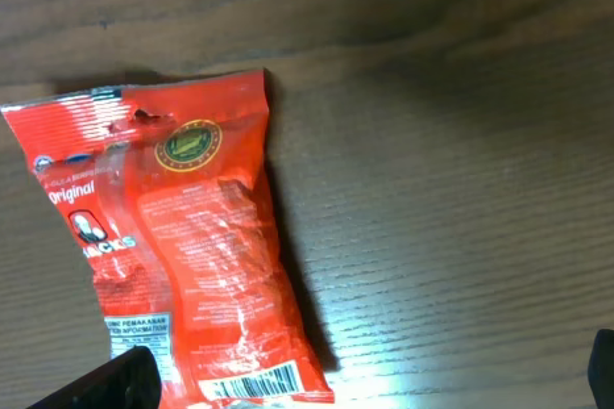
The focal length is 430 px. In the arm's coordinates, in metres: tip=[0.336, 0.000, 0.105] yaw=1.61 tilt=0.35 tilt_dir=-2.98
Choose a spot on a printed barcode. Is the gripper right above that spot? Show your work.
Printed barcode: pixel (276, 382)
Where the gripper would land: (375, 270)
Gap right in the image ~ -0.044 m
Gap up in the image ~ -0.046 m
Image right, in the arm's axes = (cos(yaw), sin(yaw)) = (cos(1.61), sin(1.61)) = (-0.039, 0.999)
Image up, in the arm's axes = (-sin(yaw), cos(yaw)) = (-0.999, -0.039)
Move = gap right * image right + gap up * image up = -0.044 * (-0.039, 0.999) + (-0.046) * (-0.999, -0.039) = (0.048, -0.042) m
Target = tip + move = (0.336, 0.000) + (0.048, -0.042) = (0.384, -0.042) m
Length of the move = sqrt(0.048**2 + (-0.042)**2) = 0.064 m
Lined up (within 0.02 m)? 0.064 >= 0.02, so no
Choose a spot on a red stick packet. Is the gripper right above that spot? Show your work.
Red stick packet: pixel (144, 154)
Where the gripper would land: (375, 270)
Gap right in the image ~ -0.098 m
Gap up in the image ~ 0.055 m
Image right, in the arm's axes = (cos(yaw), sin(yaw)) = (cos(1.61), sin(1.61)) = (-0.039, 0.999)
Image up, in the arm's axes = (-sin(yaw), cos(yaw)) = (-0.999, -0.039)
Move = gap right * image right + gap up * image up = -0.098 * (-0.039, 0.999) + 0.055 * (-0.999, -0.039) = (-0.051, -0.100) m
Target = tip + move = (0.336, 0.000) + (-0.051, -0.100) = (0.285, -0.100) m
Length of the move = sqrt((-0.051)**2 + (-0.100)**2) = 0.112 m
Lined up (within 0.02 m)? 0.112 >= 0.02, so no
